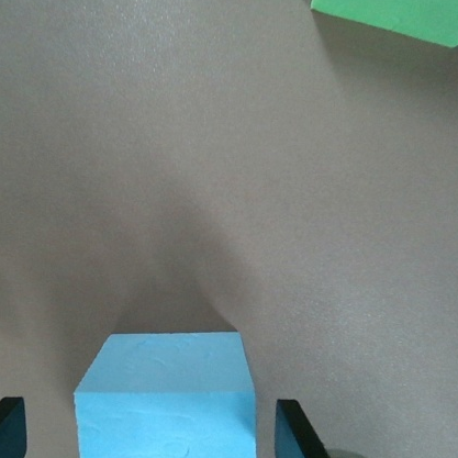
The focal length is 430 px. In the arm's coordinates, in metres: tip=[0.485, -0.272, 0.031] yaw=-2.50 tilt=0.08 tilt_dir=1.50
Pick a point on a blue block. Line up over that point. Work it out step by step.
Blue block: at (167, 411)
Where the gripper would land: (150, 423)
Error right in the image ≈ 0.008 m
Error up in the image ≈ 0.015 m
Image right, in the arm's axes = (cos(yaw), sin(yaw)) = (cos(-2.50), sin(-2.50)) = (-0.801, -0.598)
Image up, in the arm's axes = (-sin(yaw), cos(yaw)) = (0.598, -0.801)
Move = error right · image right + error up · image up = 0.008 · (-0.801, -0.598) + 0.015 · (0.598, -0.801) = (0.003, -0.017) m
Target = tip + move = (0.485, -0.272) + (0.003, -0.017) = (0.488, -0.289) m
Length of the move = √(0.003² + (-0.017)²) = 0.017 m
Lined up before the move (within 0.02 m)? 0.017 < 0.02, so yes
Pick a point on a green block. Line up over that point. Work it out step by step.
Green block: at (440, 19)
Where the gripper would land: (150, 423)
Error right in the image ≈ 0.107 m
Error up in the image ≈ 0.148 m
Image right, in the arm's axes = (cos(yaw), sin(yaw)) = (cos(-2.50), sin(-2.50)) = (-0.801, -0.598)
Image up, in the arm's axes = (-sin(yaw), cos(yaw)) = (0.598, -0.801)
Move = error right · image right + error up · image up = 0.107 · (-0.801, -0.598) + 0.148 · (0.598, -0.801) = (0.003, -0.183) m
Target = tip + move = (0.485, -0.272) + (0.003, -0.183) = (0.488, -0.455) m
Length of the move = √(0.003² + (-0.183)²) = 0.183 m
Lined up before the move (within 0.02 m)? 0.183 ≥ 0.02, so no
